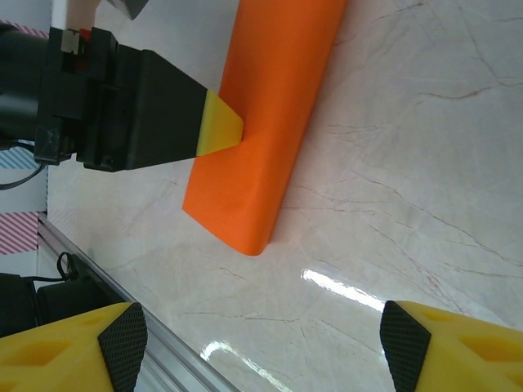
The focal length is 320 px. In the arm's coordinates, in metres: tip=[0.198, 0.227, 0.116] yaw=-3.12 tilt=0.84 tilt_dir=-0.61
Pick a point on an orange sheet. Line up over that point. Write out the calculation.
Orange sheet: at (282, 40)
Spot straight below the gripper: (397, 259)
Error right in the image ≈ -0.047 m
Error up in the image ≈ 0.121 m
Image right, in the arm's axes = (cos(yaw), sin(yaw)) = (cos(-3.12), sin(-3.12)) = (-1.000, -0.022)
Image up, in the arm's axes = (-sin(yaw), cos(yaw)) = (0.022, -1.000)
Move = error right * image right + error up * image up = -0.047 * (-1.000, -0.022) + 0.121 * (0.022, -1.000) = (0.050, -0.120) m
New position = tip + move = (0.198, 0.227) + (0.050, -0.120) = (0.248, 0.107) m
Distance to move = sqrt(0.050^2 + (-0.120)^2) = 0.130 m
Already lined up (within 0.02 m)? 0.130 >= 0.02, so no
